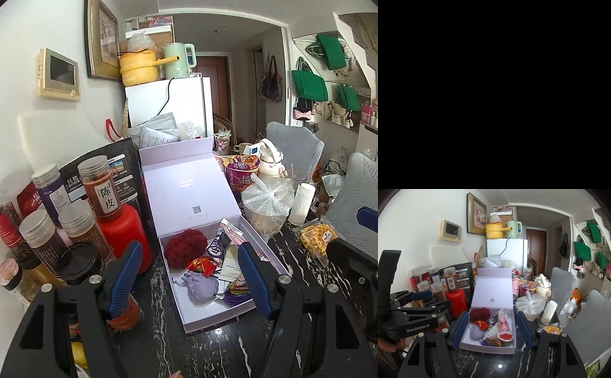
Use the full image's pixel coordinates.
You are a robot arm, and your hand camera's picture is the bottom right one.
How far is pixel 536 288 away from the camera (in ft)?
1.80

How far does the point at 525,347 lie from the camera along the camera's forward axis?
11.51 inches

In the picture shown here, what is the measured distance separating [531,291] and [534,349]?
522 mm

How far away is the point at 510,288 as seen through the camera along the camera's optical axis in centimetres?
50.7

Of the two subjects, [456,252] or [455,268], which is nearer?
[455,268]

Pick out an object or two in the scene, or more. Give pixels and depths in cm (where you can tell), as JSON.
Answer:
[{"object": "dark marbled bench", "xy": [494, 366]}, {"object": "raised lid", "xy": [493, 289], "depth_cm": 51.6}]

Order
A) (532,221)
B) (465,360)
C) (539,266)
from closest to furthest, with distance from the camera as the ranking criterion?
(465,360)
(532,221)
(539,266)

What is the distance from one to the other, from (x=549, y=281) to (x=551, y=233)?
127.89 inches

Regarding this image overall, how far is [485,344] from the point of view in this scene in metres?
0.31

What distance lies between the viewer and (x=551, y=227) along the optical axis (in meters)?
2.11

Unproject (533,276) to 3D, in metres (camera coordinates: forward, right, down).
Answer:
(0.855, 0.427, -0.117)

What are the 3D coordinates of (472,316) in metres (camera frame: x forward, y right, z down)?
(0.409, -0.097, 0.136)

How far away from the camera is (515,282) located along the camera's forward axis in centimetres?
66.3

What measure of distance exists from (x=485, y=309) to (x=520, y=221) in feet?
10.55

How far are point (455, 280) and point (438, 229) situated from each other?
402 millimetres

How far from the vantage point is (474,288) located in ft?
1.78

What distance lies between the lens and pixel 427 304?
0.27 meters

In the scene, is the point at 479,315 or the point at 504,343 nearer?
the point at 504,343
